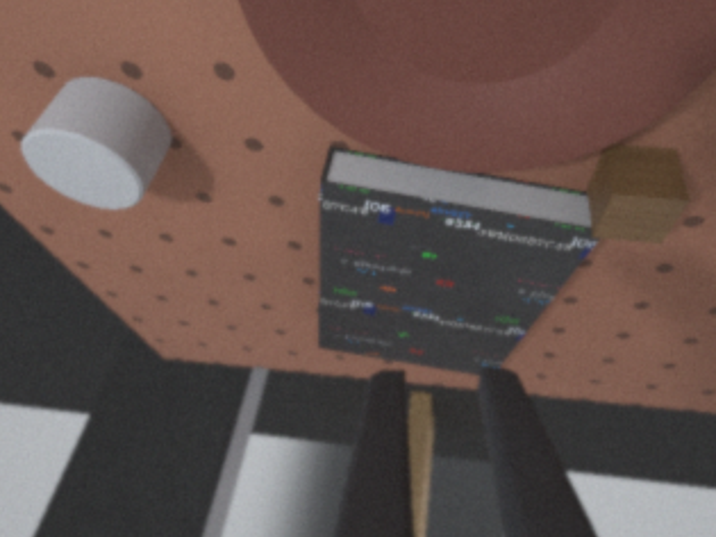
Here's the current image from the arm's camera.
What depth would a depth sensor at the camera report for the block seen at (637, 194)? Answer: 198 mm.
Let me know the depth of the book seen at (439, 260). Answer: 270 mm.
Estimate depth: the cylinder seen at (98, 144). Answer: 217 mm.
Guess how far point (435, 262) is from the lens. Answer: 273 mm.
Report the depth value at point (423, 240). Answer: 257 mm.
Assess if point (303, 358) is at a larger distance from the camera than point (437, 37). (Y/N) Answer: Y.
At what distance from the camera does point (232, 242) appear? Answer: 332 mm.
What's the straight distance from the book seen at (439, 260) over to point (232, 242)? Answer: 135 mm.
